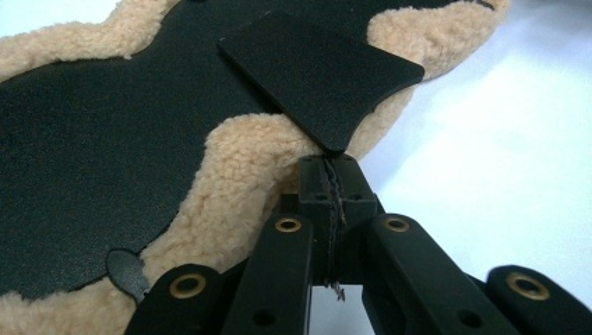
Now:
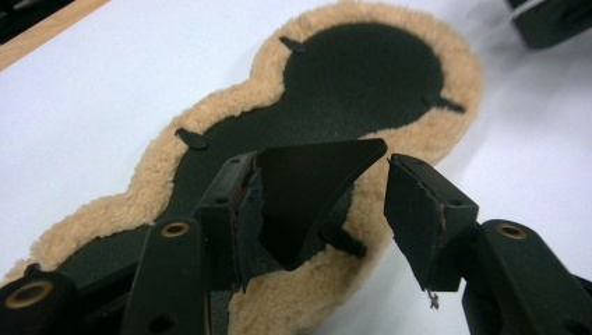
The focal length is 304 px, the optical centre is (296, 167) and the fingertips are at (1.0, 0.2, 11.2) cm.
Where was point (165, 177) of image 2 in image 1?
[152, 15]
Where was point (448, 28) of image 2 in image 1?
out of view
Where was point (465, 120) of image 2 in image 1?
[494, 15]
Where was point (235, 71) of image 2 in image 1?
out of view
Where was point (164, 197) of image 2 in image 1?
[147, 33]
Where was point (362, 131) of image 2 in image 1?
[381, 6]
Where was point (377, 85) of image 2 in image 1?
out of view
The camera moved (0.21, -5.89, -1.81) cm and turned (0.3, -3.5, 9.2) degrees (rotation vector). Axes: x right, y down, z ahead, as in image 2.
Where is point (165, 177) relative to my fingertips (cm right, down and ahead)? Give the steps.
In image 1: (152, 15)
Lens distortion: small
Without the rotation = (152, 15) rotated by (-0.3, 3.5, -9.2) degrees = (153, 44)
Shift in y = 44 - 177 = -133 px
Pixels from centre = 44 - 167 = -123 px
Depth = (focal length * move down - pixels from centre * move ahead) / shift = (304 * (-5.89) - (-123) * (-1.81)) / (-133) = (-1790.56 - 222.63) / (-133) = -2013.19 / (-133) = 15.1 cm
Right of the camera = (x - centre x) * depth / focal length = (165 - 296) * 15.1 / 304 = -6.5 cm
Down from the camera = (y - centre y) * depth / focal length = (177 - 167) * 15.1 / 304 = 0.5 cm
Offset = (right, down, depth) - fingertips = (-6.5, 0.5, 15.1) - (1.0, 0.2, 11.2) = (-7.5, 0.3, 3.9) cm
Between the fingers? no
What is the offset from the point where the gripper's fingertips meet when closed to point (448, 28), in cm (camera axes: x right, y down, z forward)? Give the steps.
In image 1: out of view, so can't triangulate
Depth ≈ 17.9 cm
Right of the camera ≈ 9.1 cm
Down from the camera ≈ -8.3 cm
Offset = (right, down, depth) - fingertips = (9.1, -8.3, 17.9) - (1.0, 0.2, 11.2) = (8.1, -8.5, 6.7) cm
Between the fingers? no
